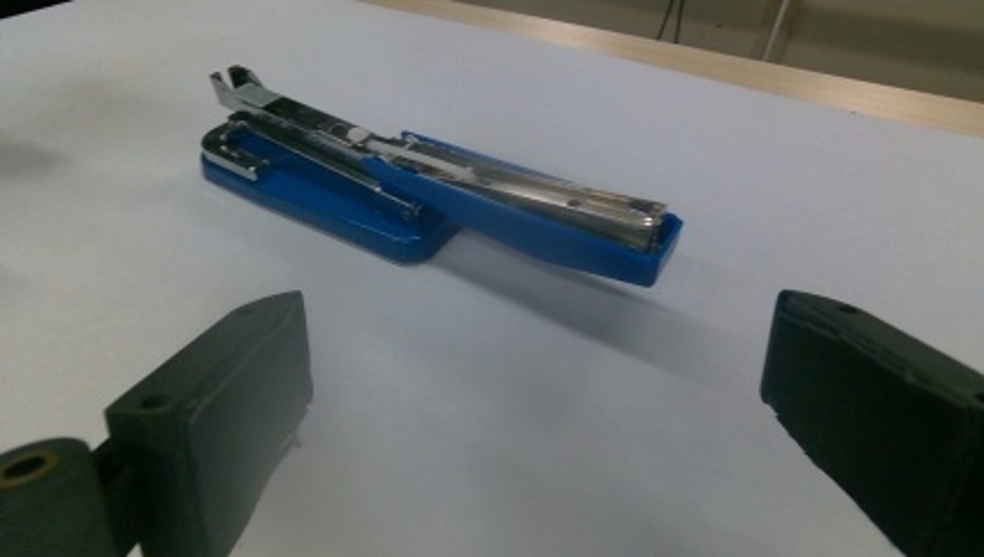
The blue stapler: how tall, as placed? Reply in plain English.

It's 0.039 m tall.

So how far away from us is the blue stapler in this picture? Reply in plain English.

It's roughly 0.187 m from the lens.

